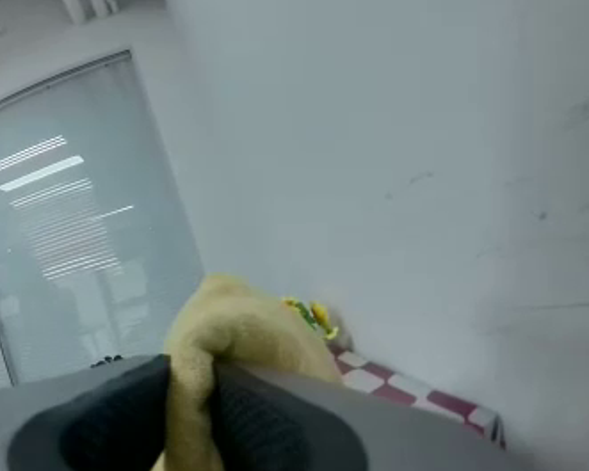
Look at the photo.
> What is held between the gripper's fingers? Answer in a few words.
A soft yellow cloth.
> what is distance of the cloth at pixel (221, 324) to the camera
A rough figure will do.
101 millimetres.
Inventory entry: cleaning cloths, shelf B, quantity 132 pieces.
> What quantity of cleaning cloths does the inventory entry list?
The entry lists 132 pieces.
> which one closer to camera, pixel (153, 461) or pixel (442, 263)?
Pixel (153, 461).
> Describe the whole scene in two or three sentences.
A gripper with dark fingers holds a piece of soft yellow fabric in a room with plain pale walls. Behind it are a red and white checkered surface and some yellow flowers with green leaves. On the left is a large glass panel that reflects bright lights.
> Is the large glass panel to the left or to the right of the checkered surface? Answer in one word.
Left.
